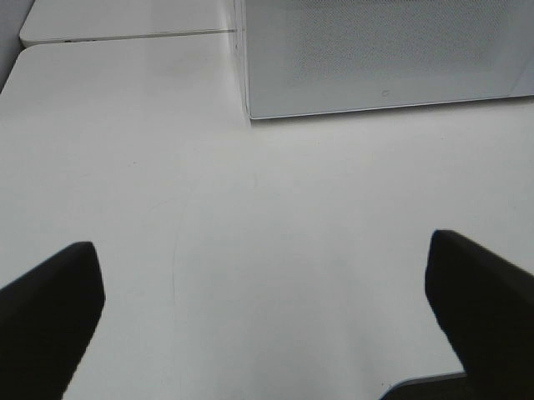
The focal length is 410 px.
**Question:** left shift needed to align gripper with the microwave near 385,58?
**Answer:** No.

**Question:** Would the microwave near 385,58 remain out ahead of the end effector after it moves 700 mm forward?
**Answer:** No.

